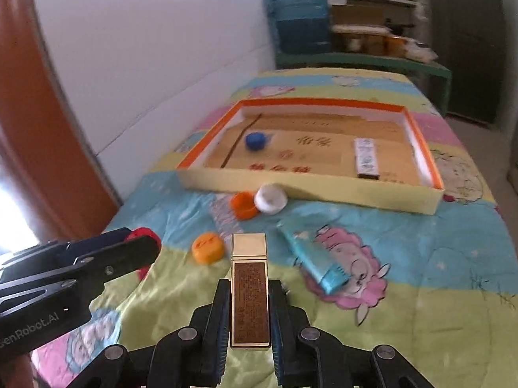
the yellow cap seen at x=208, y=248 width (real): 30 millimetres
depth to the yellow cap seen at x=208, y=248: 218 millimetres
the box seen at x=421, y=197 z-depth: 196 millimetres
